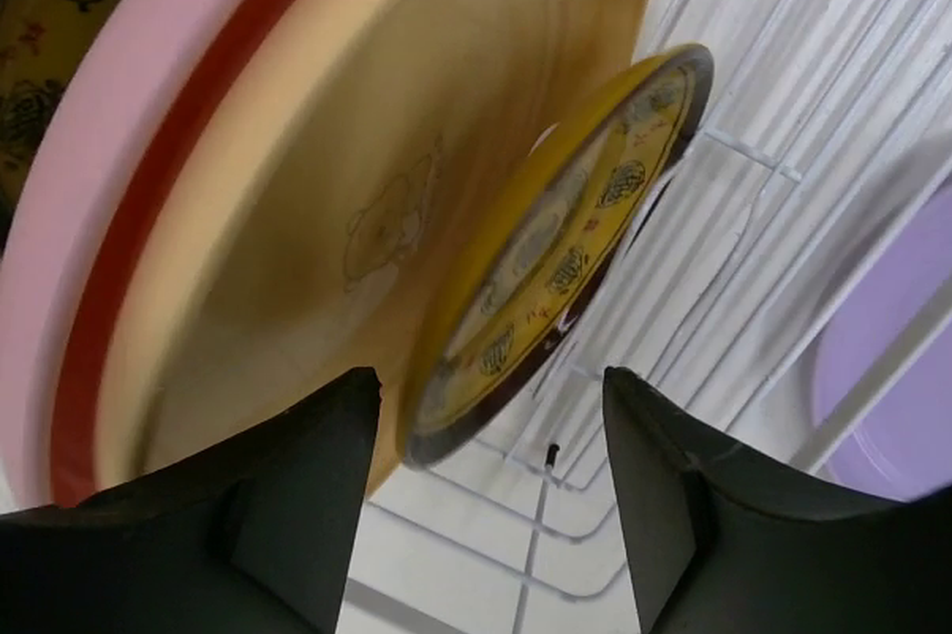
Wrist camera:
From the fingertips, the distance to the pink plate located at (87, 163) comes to 9.3 cm.
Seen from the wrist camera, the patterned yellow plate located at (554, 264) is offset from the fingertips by 2.1 cm right.
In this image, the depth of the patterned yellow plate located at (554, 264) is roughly 21.0 cm.
